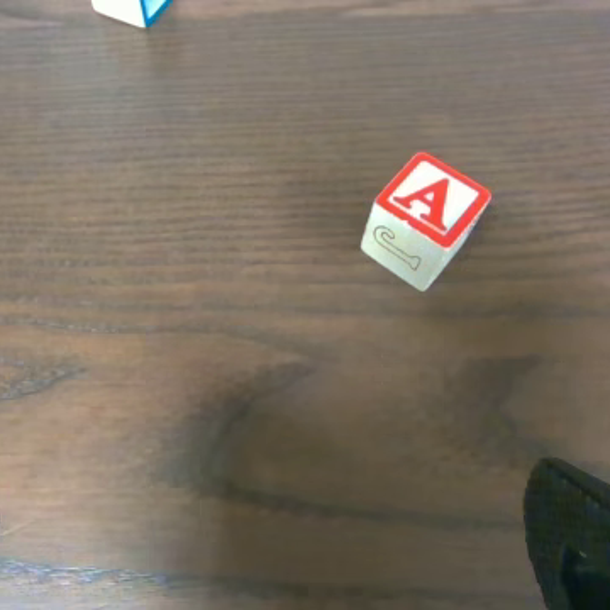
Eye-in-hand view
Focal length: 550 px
Input: Distance the end effector must still advance to draw level with the block at pixel (427, 217)?
1) 0.4 inches
2) 4.1 inches
3) 1.9 inches
4) 0.9 inches
Output: 2) 4.1 inches
Input: Distance and direction, both horizontal and vertical, from the gripper's aim to the block at pixel (427, 217)?
1) left 2.3 inches / down 0.9 inches
2) right 2.3 inches / down 0.9 inches
3) left 2.3 inches / up 0.9 inches
4) right 2.3 inches / up 0.9 inches
Output: 4) right 2.3 inches / up 0.9 inches
